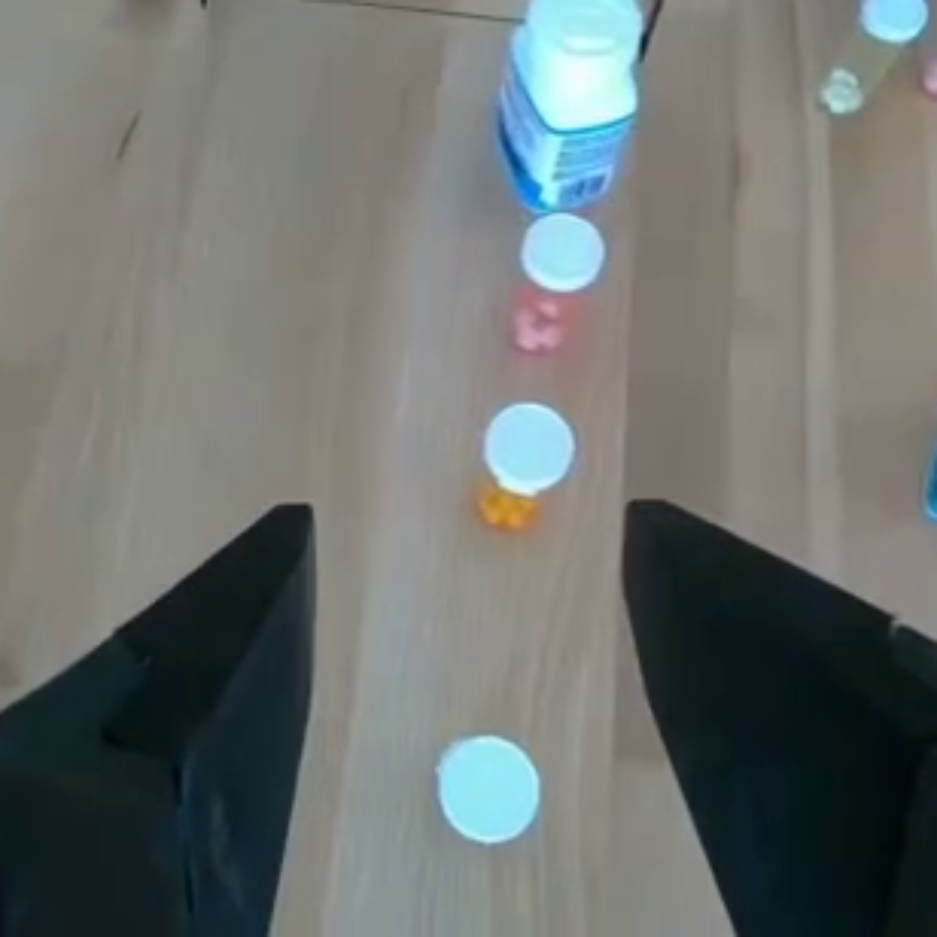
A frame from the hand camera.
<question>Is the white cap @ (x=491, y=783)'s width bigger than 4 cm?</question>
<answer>nope</answer>
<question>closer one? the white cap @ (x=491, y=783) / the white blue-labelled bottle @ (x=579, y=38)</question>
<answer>the white cap</answer>
